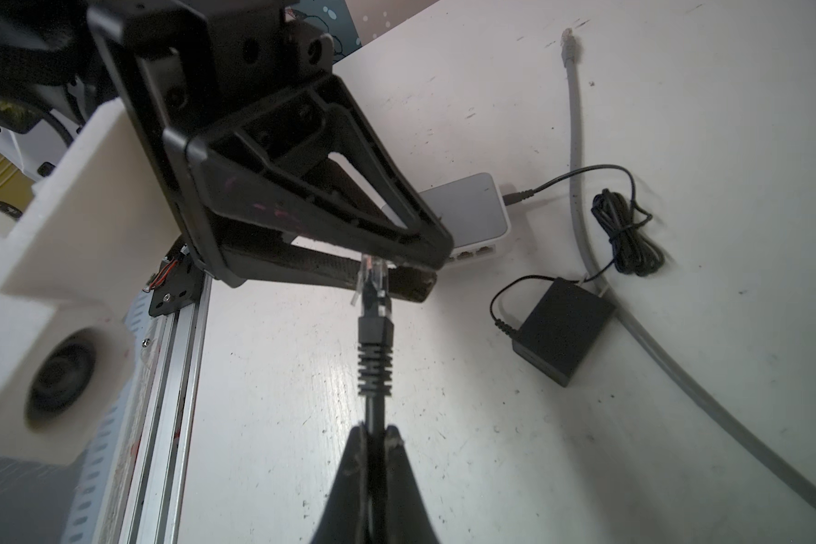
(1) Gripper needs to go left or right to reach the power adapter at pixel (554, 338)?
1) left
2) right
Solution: 2
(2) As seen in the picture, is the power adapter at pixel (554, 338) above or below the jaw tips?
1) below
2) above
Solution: 2
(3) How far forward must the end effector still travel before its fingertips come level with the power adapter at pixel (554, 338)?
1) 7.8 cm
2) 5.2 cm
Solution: 1
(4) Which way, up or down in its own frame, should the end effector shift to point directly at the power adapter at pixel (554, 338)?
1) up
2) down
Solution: 2
